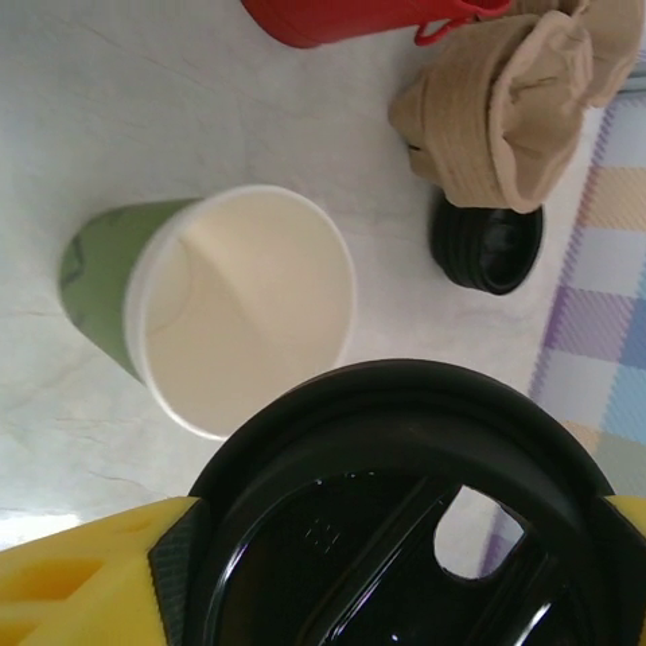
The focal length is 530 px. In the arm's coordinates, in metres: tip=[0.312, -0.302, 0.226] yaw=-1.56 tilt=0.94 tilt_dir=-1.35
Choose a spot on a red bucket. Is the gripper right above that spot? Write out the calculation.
Red bucket: pixel (300, 23)
Where the gripper would land: (400, 524)
Gap right in the image ≈ 0.148 m (measured in the arm's xy plane; from this camera angle, the point appears left of the landing spot)
Gap up in the image ≈ 0.131 m
Image right, in the arm's axes = (cos(yaw), sin(yaw)) = (cos(-1.56), sin(-1.56)) = (0.011, -1.000)
Image up, in the arm's axes = (-sin(yaw), cos(yaw)) = (1.000, 0.011)
Move = gap right × image right + gap up × image up = 0.148 × (0.011, -1.000) + 0.131 × (1.000, 0.011) = (0.133, -0.147) m
Target = tip + move = (0.312, -0.302) + (0.133, -0.147) = (0.445, -0.449) m
Length of the move = √(0.133² + (-0.147)²) = 0.198 m
Lined up (within 0.02 m)? 0.198 ≥ 0.02, so no
